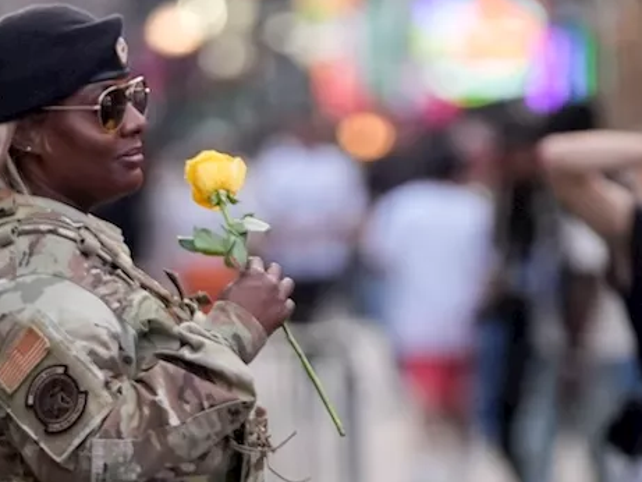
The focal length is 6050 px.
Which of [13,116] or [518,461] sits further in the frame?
[518,461]

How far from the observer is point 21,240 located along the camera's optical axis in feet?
30.5

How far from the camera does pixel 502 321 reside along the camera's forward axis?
28410mm

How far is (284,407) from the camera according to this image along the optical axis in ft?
79.2

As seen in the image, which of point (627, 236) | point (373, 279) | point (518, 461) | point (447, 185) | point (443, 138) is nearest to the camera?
point (627, 236)

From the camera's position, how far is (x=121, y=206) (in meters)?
34.0

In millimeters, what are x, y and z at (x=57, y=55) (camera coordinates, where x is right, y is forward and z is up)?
(-415, 9549, 293)

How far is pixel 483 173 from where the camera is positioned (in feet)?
124

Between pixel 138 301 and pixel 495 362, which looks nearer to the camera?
pixel 138 301

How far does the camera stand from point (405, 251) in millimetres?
34559

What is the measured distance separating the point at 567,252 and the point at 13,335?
19.7 metres

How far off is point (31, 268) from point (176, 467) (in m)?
0.38

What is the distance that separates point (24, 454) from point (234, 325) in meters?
0.47

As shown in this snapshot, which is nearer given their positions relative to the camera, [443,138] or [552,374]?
[552,374]

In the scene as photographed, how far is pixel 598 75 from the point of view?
222 feet

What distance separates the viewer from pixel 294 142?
178 ft

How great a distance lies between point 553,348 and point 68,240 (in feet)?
62.0

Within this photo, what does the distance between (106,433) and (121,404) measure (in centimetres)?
6

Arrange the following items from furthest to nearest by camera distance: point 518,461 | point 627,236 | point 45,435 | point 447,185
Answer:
1. point 447,185
2. point 518,461
3. point 627,236
4. point 45,435

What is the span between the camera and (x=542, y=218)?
29627 mm

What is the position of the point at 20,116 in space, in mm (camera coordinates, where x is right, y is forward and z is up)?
(-477, 9605, 198)

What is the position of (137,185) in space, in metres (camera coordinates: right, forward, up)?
(-0.29, 9.70, 0.09)

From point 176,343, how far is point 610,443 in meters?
7.56
